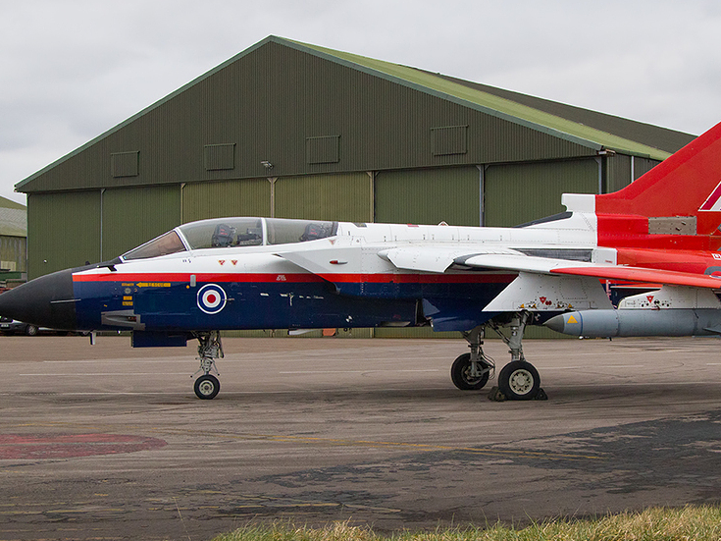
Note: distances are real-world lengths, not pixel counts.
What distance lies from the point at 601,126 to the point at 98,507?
44.0 metres

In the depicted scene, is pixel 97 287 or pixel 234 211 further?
pixel 234 211

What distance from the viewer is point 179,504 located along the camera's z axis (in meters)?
6.58

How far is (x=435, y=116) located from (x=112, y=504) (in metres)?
34.4

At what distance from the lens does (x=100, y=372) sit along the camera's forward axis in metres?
20.7

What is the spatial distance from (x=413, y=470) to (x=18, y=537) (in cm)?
340

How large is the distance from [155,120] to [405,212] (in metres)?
14.3

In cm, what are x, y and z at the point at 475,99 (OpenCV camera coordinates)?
(522, -776, 4064)

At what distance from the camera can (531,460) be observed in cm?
830

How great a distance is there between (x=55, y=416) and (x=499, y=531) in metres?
8.55

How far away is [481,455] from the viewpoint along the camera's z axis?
28.5ft

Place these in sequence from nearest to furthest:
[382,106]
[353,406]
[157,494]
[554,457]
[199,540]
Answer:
[199,540]
[157,494]
[554,457]
[353,406]
[382,106]

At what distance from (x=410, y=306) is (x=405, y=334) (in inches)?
1107

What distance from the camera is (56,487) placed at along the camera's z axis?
23.8ft

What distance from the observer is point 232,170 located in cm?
4399

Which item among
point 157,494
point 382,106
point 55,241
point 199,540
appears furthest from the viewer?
point 55,241

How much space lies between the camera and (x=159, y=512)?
632 cm

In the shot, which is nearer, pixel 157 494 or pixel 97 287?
pixel 157 494

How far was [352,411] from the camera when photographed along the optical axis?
12.5m

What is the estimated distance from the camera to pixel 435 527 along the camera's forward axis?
19.0 feet

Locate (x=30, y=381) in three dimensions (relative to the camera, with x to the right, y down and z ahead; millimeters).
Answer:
(-6596, 2227, 18317)

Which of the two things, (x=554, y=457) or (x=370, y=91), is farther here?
(x=370, y=91)

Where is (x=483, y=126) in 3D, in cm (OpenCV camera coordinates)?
(528, -621, 3844)
